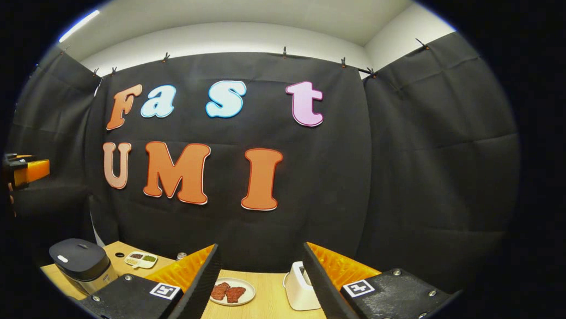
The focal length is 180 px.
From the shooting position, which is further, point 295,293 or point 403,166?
point 403,166

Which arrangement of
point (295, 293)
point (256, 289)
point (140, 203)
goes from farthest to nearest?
1. point (140, 203)
2. point (256, 289)
3. point (295, 293)

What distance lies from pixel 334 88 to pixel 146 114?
3.387 ft

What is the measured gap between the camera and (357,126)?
871mm

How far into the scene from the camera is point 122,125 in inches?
25.25

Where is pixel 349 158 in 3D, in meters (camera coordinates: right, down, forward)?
(0.336, -0.009, 0.836)

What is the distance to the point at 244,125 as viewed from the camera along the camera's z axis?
2.497 feet

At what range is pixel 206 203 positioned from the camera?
0.706 m

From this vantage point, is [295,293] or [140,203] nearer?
[295,293]

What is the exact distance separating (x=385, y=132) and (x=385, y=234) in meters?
0.586

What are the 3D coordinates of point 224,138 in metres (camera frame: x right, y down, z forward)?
(-0.259, -0.107, 0.741)

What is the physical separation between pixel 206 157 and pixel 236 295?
26.63 inches

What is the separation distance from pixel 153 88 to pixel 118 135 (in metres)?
0.362

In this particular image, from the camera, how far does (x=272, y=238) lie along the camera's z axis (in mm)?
731

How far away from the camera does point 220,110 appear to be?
2.452ft

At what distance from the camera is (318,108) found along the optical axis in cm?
83.9

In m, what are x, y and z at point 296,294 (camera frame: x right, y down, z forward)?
(0.065, 0.482, 0.395)

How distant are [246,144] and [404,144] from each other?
0.756 m

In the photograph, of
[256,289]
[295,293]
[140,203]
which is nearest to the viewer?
[295,293]

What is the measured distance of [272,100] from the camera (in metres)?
0.797

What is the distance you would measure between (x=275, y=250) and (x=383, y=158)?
0.750 m

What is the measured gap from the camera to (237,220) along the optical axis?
2.360 ft

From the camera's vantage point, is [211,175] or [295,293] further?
[211,175]
